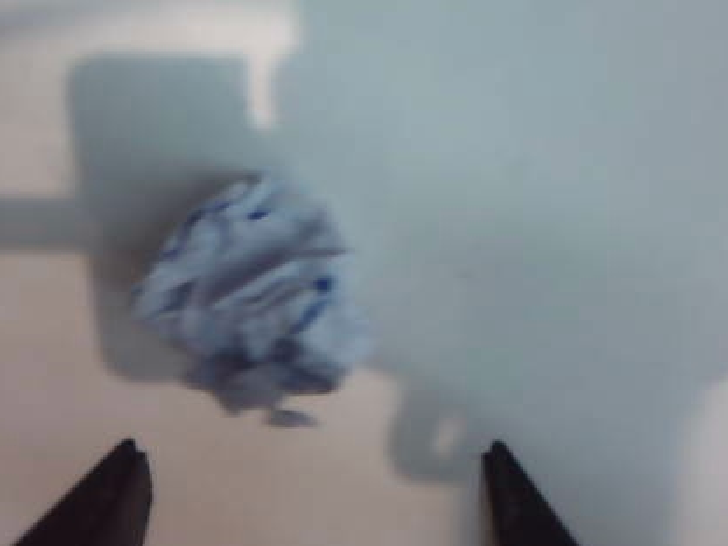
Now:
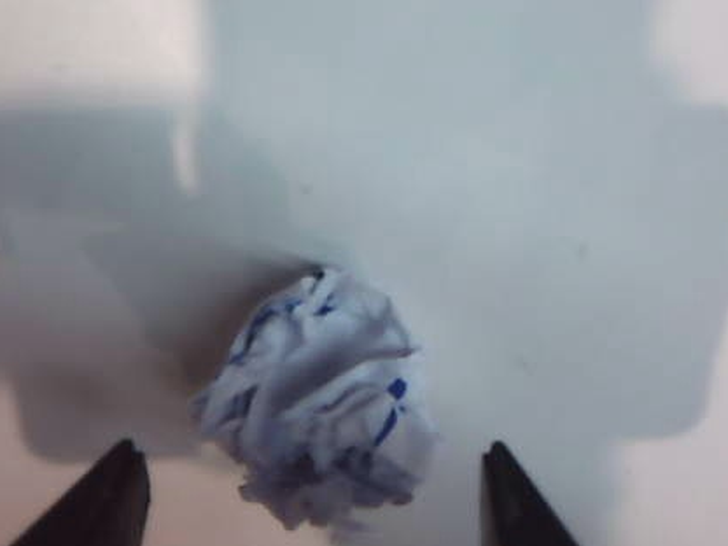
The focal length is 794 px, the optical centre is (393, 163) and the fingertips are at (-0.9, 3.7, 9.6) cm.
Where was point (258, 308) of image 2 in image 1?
[192, 210]
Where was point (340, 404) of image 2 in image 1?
[266, 297]
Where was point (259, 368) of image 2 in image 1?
[192, 264]
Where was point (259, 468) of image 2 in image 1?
[198, 356]
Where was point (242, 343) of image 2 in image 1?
[175, 242]
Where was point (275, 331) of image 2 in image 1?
[205, 231]
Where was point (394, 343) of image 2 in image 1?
[325, 245]
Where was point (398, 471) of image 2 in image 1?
[321, 359]
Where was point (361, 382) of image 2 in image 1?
[288, 277]
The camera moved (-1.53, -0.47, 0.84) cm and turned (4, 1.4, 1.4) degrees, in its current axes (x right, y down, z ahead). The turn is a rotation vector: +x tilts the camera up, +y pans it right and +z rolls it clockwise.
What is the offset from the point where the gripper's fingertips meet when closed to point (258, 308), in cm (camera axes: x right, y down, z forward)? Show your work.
In image 1: (192, 210)
Lens distortion: small
With the camera's turn undone = (192, 210) rotated by (-4, -1.4, -1.4) degrees = (172, 272)
Shift in x = 172 − 258 = -86 px
Pixels from centre = 172 − 393 = -221 px
Depth = (focal length × move right − pixels from centre × move ahead) / shift = (794 × (-1.53) − (-221) × 0.84) / (-86) = (-1214.82 − (-185.64)) / (-86) = -1029.18 / (-86) = 12.0 cm
Right of the camera = (x − centre x) × depth / focal length = (258 − 393) × 12.0 / 794 = -2.0 cm
Down from the camera = (y − centre y) × depth / focal length = (308 − 163) × 12.0 / 794 = 2.2 cm
From the fingertips = (right, down, depth) − fingertips = (-2.0, 2.2, 12.0) − (-0.9, 3.7, 9.6) = (-1.1, -1.5, 2.4) cm
Would the fingertips close on that exact spot? no
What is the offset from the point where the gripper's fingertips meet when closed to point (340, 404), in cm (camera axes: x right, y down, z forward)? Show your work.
In image 1: (266, 297)
Lens distortion: small
With the camera's turn undone = (266, 297) rotated by (-4, -1.4, -1.4) degrees = (248, 359)
Shift in x = 248 − 340 = -92 px
Pixels from centre = 248 − 393 = -145 px
Depth = (focal length × move right − pixels from centre × move ahead) / shift = (794 × (-1.53) − (-145) × 0.84) / (-92) = (-1214.82 − (-121.8)) / (-92) = -1093.02 / (-92) = 11.9 cm
Right of the camera = (x − centre x) × depth / focal length = (340 − 393) × 11.9 / 794 = -0.8 cm
Down from the camera = (y − centre y) × depth / focal length = (404 − 163) × 11.9 / 794 = 3.6 cm
From the fingertips = (right, down, depth) − fingertips = (-0.8, 3.6, 11.9) − (-0.9, 3.7, 9.6) = (0.1, -0.1, 2.3) cm
Would the fingertips close on that exact spot? no
